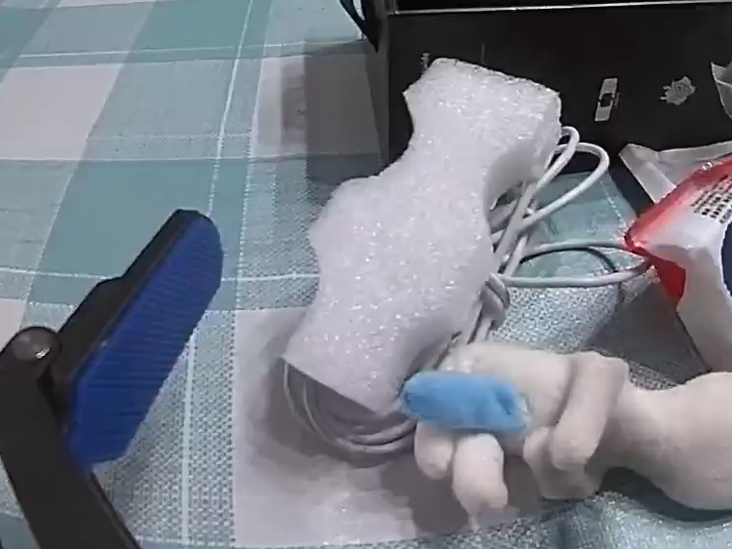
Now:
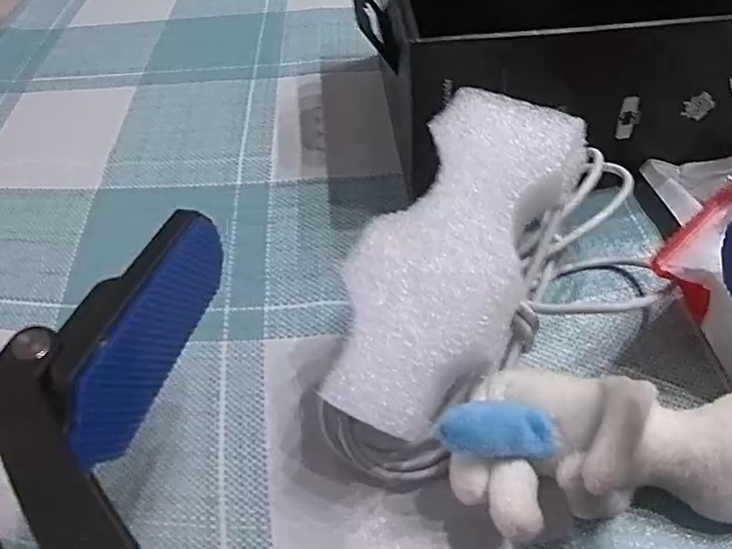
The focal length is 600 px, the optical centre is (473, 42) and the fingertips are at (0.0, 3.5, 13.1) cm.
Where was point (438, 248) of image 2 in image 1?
[407, 212]
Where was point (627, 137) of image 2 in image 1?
[605, 120]
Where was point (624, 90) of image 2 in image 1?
[603, 71]
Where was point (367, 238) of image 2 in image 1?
[337, 202]
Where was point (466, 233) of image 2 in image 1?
[436, 198]
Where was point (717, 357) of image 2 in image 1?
[692, 338]
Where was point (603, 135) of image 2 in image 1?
[582, 117]
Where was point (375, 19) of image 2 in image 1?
out of view
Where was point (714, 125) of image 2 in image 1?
[696, 112]
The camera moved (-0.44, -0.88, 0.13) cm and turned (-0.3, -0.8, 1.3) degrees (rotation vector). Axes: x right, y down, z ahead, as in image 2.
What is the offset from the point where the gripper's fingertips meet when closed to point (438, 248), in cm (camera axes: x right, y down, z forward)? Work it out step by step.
In image 1: (407, 212)
Lens distortion: too large to triangulate
Depth ≈ 13.3 cm
Right of the camera ≈ -0.8 cm
Down from the camera ≈ 4.8 cm
From the fingertips = (right, down, depth) - fingertips = (-0.8, 4.8, 13.3) - (0.0, 3.5, 13.1) = (-0.8, 1.3, 0.2) cm
Between the fingers? maybe
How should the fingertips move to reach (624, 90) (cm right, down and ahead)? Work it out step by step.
In image 1: (603, 71)
Lens distortion: small
Corrected for the turn = (603, 71) rotated by (0.3, 0.8, -1.3) degrees = (612, 65)
Parallax in y = 65 - 90 = -25 px
Pixels from centre = 65 - 42 = 23 px
Depth = (focal length · move down - pixels from centre · move ahead) / parallax = (600 · (-0.88) - 23 · 0.13) / (-25) = (-528 - 2.99) / (-25) = -530.99 / (-25) = 21.2 cm
Right of the camera ≈ 5.5 cm
Down from the camera ≈ 1.7 cm
From the fingertips = (right, down, depth) - fingertips = (5.5, 1.7, 21.2) - (0.0, 3.5, 13.1) = (5.5, -1.8, 8.1) cm
Between the fingers? no
